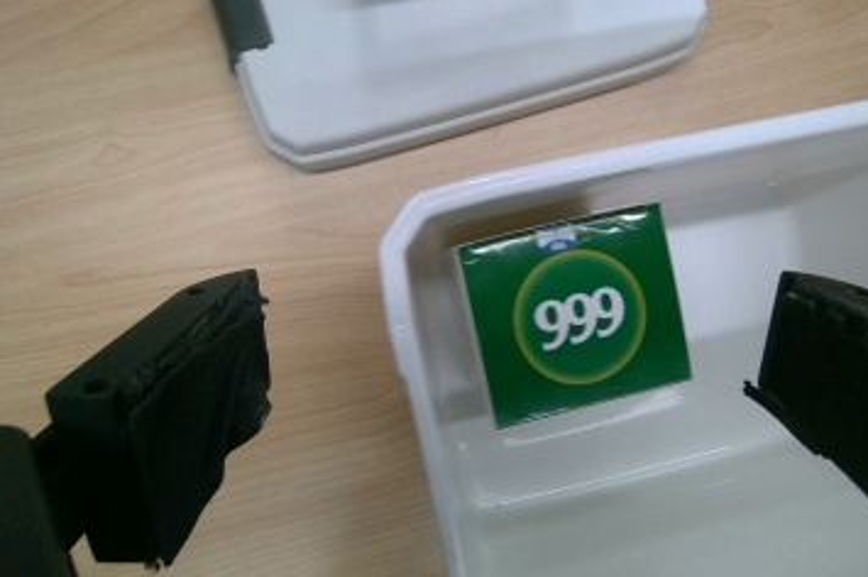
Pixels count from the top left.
<question>Let's figure out how wide the green box is.</question>
<answer>8.4 centimeters</answer>
<question>What's the range from the camera to the green box?</question>
<answer>21.2 centimeters</answer>
